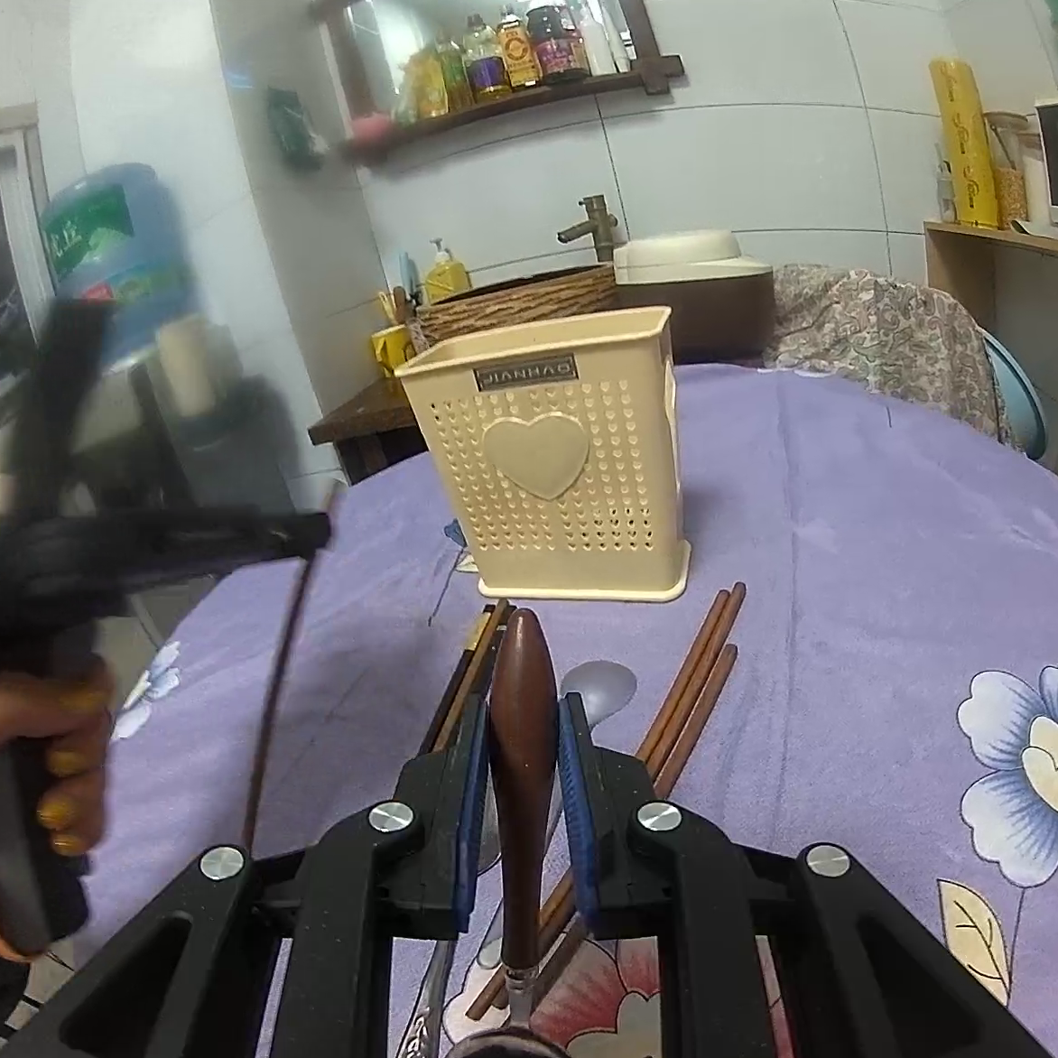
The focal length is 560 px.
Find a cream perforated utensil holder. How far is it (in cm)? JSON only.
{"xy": [567, 458], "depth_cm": 28.0}
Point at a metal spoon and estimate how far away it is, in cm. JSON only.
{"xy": [522, 756], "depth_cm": 10.9}
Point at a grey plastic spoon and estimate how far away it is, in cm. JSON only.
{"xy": [598, 688], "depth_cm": 27.0}
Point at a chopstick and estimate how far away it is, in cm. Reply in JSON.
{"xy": [273, 683], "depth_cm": 31.6}
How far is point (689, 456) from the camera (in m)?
0.453
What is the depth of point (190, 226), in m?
0.808
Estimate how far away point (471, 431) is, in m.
0.287
